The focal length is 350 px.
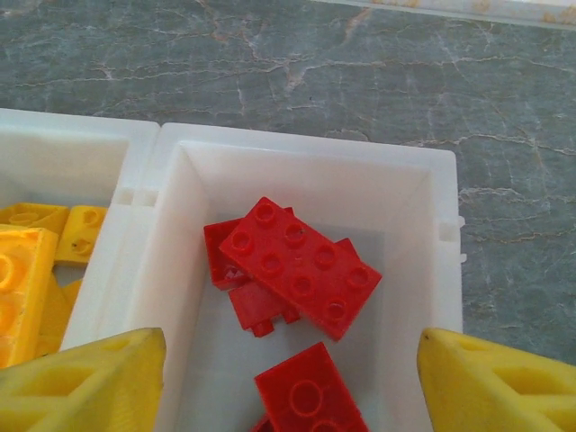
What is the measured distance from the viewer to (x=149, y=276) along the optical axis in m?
0.127

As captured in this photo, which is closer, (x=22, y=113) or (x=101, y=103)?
(x=22, y=113)

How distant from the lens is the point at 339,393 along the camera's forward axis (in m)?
0.137

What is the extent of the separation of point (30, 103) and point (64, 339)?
0.215 m

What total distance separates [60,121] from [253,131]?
3.24 inches

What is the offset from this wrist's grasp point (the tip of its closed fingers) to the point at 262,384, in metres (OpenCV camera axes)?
(-0.012, 0.033, 0.045)

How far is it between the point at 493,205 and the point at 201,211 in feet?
0.569

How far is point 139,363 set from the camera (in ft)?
0.255

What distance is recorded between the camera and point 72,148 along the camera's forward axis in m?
0.151

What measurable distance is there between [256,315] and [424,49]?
0.229 metres

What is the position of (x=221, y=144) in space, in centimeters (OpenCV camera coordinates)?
(-2.8, -2.7, 14.0)

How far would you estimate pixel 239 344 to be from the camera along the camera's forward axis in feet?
0.608

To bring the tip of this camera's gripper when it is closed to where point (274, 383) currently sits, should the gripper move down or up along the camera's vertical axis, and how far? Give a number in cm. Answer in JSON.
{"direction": "down", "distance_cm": 3.3}

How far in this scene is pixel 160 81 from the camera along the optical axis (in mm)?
256

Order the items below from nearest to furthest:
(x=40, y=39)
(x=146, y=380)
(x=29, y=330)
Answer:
1. (x=146, y=380)
2. (x=29, y=330)
3. (x=40, y=39)

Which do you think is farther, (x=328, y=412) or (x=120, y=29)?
(x=120, y=29)

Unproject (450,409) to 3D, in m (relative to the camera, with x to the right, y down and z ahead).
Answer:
(0.035, 0.043, 0.077)

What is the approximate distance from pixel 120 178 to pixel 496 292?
199 mm

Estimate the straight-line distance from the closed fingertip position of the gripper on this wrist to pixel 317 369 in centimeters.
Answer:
5.6

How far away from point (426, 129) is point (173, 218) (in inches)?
6.97

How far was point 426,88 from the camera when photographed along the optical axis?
249mm

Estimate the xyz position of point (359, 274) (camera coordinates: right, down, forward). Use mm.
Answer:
(28, 26, 146)

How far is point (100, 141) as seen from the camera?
0.144m

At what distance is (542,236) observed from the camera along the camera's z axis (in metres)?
0.206

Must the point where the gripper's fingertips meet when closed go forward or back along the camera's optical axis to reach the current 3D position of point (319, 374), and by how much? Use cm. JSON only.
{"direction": "forward", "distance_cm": 4.7}

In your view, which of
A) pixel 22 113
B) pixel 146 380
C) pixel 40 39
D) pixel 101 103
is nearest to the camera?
pixel 146 380

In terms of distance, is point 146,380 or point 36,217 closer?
point 146,380
